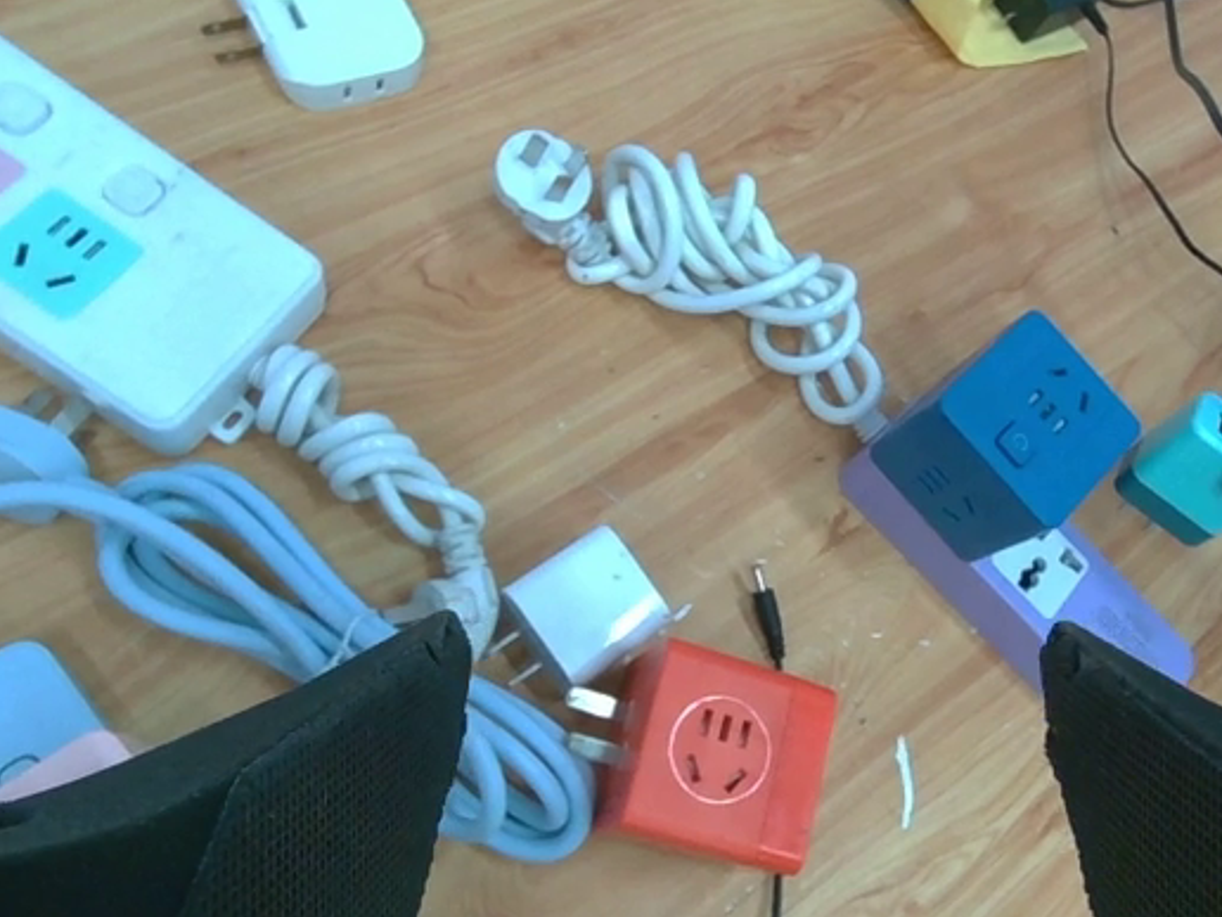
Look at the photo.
If the blue cube socket at (1002, 449) were picked up and set down at the small white adapter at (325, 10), it would have traveled across the image to the left.
Carrying the red cube socket at (709, 787) to the blue cube socket at (1002, 449) means a horizontal move to the right in the frame.
Toward the small white adapter, the red cube socket at (709, 787) must move in the image in this vertical direction: up.
